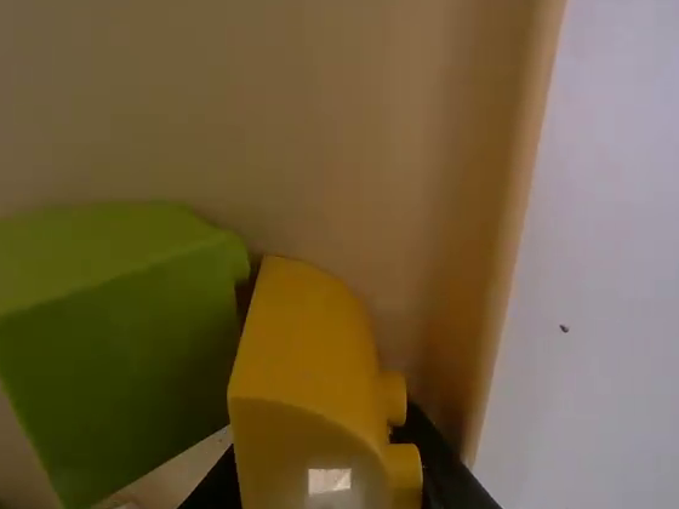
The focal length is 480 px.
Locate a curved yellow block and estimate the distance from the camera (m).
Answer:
(306,338), 0.066 m

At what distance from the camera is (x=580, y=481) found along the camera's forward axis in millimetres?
107

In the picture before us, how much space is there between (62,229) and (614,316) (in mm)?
93

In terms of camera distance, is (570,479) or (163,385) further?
(570,479)

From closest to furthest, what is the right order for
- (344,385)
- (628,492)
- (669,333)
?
1. (344,385)
2. (669,333)
3. (628,492)

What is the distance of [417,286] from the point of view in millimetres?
81

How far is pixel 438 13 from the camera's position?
63 mm

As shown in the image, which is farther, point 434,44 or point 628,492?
point 628,492

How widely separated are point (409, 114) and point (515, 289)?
36 mm

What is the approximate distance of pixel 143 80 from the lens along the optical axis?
0.222ft

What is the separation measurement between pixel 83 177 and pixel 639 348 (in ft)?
0.336

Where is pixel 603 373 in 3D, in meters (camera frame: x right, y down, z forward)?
(0.052, 0.023, 0.092)

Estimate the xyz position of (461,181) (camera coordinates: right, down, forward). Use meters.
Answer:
(0.019, -0.011, 0.074)

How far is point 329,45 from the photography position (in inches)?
2.59

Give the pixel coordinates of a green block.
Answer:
(130, 345)

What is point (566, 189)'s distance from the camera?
7.5 centimetres

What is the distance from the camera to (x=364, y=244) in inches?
3.05

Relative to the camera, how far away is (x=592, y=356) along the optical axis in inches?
3.55
